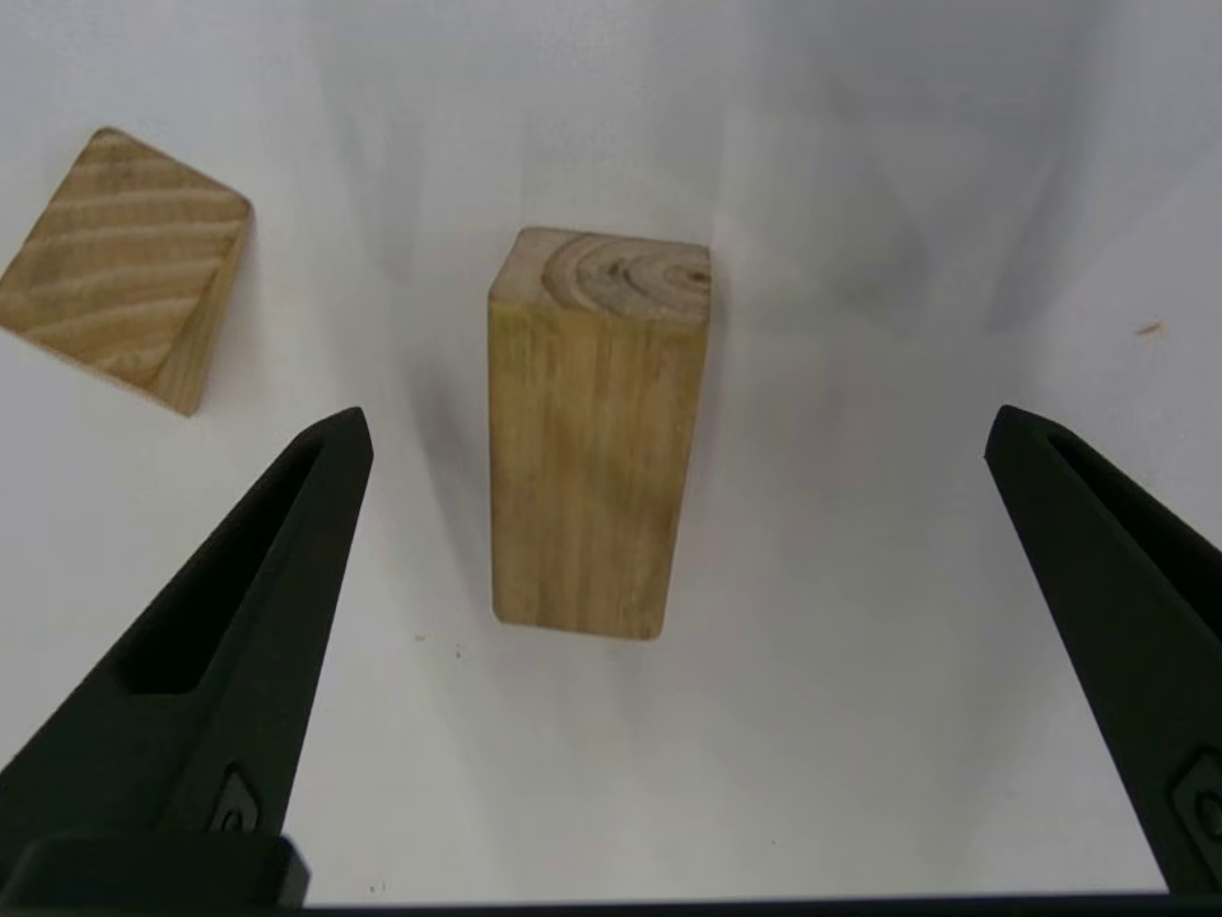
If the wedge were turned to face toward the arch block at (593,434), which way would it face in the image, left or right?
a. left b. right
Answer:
b
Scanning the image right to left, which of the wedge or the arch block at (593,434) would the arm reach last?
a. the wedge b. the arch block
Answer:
a
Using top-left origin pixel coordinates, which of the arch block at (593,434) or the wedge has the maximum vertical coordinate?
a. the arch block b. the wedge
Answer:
a
